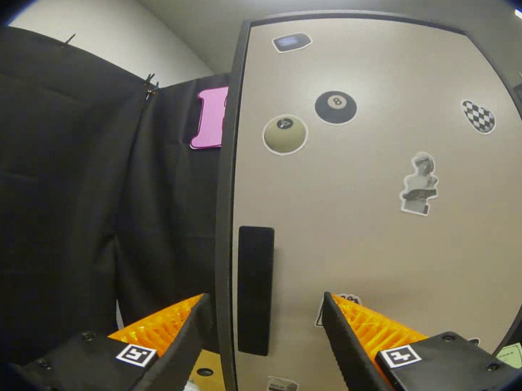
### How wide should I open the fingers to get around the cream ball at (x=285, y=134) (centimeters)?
4.6 cm.

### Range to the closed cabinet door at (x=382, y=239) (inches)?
7.3 in.

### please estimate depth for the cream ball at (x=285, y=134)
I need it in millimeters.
224 mm.

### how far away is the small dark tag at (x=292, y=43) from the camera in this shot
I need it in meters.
0.237 m.

